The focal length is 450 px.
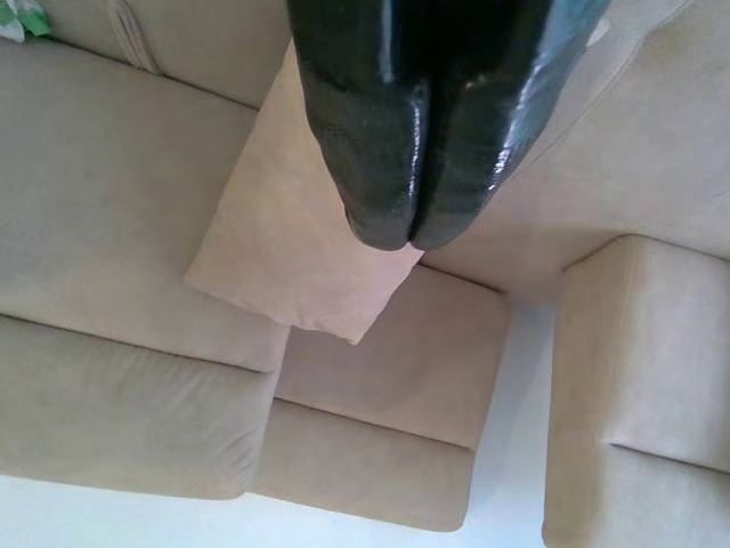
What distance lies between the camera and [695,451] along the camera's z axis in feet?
2.823

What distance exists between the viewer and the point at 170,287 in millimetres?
681

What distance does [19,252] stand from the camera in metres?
0.634

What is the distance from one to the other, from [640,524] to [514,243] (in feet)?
1.880

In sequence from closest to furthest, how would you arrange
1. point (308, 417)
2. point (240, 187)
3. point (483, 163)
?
1. point (483, 163)
2. point (240, 187)
3. point (308, 417)

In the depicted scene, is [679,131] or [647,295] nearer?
[679,131]

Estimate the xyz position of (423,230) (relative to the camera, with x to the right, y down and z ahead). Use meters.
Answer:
(0.010, -0.009, 0.081)

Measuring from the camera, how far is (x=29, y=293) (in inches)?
25.20

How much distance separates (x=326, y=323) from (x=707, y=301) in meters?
0.744

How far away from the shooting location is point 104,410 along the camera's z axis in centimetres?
64.7

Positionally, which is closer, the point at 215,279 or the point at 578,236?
the point at 215,279

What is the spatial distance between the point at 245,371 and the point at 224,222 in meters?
0.246

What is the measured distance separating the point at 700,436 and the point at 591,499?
0.837 ft

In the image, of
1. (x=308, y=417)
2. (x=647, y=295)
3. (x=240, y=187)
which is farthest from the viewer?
(x=308, y=417)

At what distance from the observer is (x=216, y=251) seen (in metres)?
0.630

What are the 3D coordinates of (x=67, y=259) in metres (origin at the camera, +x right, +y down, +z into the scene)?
(-0.435, -0.031, 0.648)

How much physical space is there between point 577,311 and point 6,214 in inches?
39.30

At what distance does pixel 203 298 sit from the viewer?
2.268 feet

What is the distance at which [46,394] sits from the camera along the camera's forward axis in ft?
2.076

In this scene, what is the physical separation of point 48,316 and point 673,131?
92.7 centimetres

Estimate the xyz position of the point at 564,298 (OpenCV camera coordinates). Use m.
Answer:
(0.420, 0.037, 0.985)

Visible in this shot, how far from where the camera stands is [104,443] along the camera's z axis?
2.102ft

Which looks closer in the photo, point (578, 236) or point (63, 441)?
point (63, 441)
